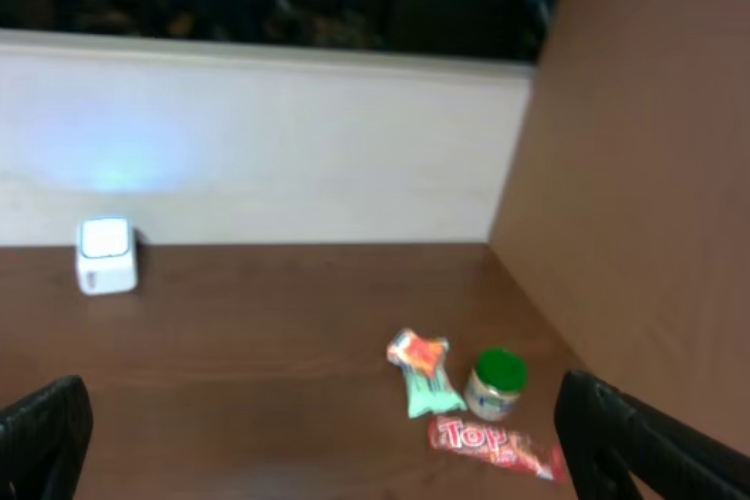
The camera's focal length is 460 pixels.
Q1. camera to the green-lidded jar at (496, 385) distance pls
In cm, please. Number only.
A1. 62.3

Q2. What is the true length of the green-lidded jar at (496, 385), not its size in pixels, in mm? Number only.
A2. 98

